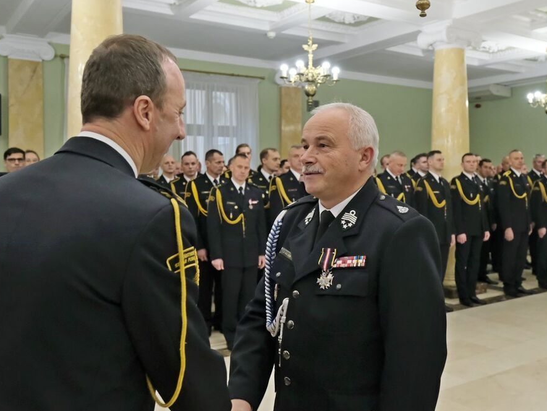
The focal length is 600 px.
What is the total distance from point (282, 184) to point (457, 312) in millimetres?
2323

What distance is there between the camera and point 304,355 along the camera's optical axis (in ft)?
5.14

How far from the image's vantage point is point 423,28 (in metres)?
7.99

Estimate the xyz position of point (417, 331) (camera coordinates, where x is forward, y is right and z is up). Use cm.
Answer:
(144, 35, -30)

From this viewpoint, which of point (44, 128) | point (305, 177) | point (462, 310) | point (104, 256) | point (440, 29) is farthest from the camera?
point (44, 128)

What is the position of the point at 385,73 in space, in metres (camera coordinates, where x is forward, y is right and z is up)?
(13.01, 2.42, 2.84)

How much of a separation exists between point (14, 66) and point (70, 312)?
29.7 feet

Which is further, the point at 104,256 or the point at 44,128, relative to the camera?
the point at 44,128

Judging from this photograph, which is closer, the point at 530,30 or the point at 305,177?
the point at 305,177

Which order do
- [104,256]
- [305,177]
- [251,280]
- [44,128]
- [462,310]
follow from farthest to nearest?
[44,128] > [462,310] > [251,280] > [305,177] > [104,256]

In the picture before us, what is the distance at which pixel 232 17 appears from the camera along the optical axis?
8580mm

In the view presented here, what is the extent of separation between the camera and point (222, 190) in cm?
527

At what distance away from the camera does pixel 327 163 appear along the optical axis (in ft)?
5.29

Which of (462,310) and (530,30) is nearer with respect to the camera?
(462,310)

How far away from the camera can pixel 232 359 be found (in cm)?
175

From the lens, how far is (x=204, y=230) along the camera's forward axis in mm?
5752

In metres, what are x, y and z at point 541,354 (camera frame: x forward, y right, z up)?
(4.71, 2.13, -1.18)

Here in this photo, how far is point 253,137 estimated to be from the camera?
11398mm

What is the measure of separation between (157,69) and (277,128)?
10686 millimetres

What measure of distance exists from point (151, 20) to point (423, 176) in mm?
4323

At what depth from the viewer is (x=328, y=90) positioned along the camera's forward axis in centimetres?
1251

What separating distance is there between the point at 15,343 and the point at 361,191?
3.22 feet

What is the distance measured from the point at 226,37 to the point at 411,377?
28.6 feet
